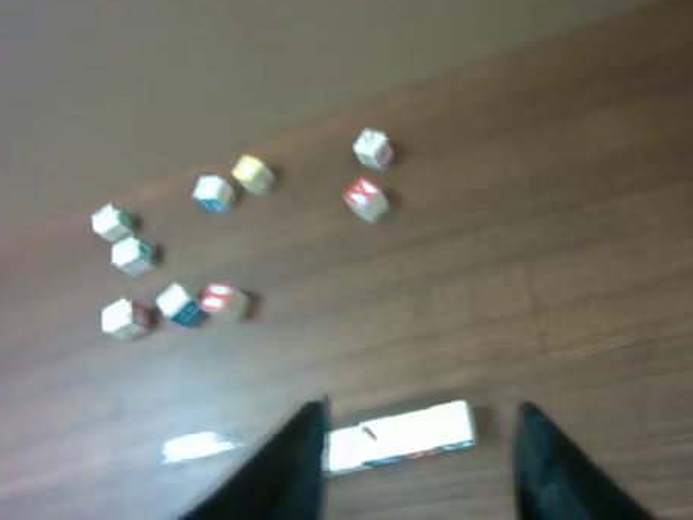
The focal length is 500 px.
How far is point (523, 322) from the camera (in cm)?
44.4
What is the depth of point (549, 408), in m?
0.402
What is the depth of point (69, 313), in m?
0.606
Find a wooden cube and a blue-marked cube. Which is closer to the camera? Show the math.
Wooden cube: pixel (128, 318), depth ≈ 53.8 cm
Blue-marked cube: pixel (213, 195), depth ≈ 60.0 cm
Depths: 53.8 < 60.0
Answer: wooden cube
